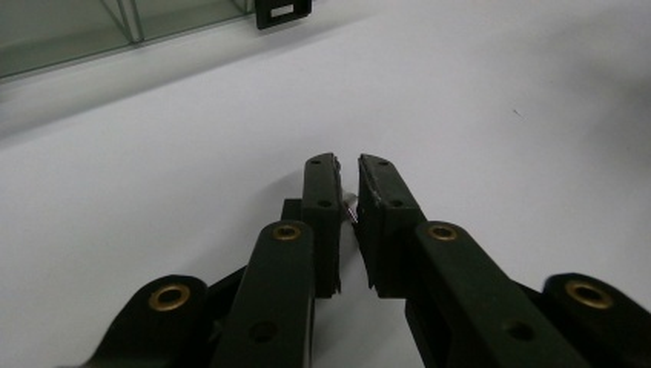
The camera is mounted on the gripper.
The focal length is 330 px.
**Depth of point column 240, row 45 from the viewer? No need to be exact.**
6 in

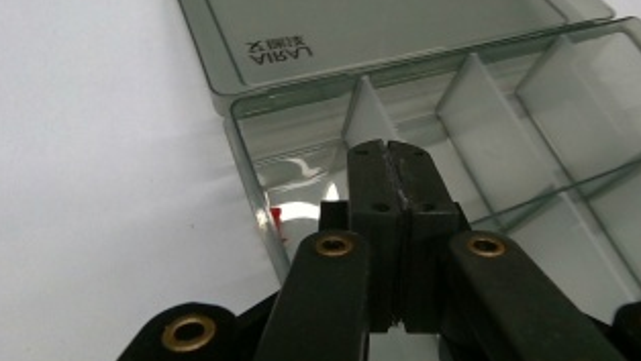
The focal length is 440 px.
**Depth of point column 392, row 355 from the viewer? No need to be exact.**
6 in

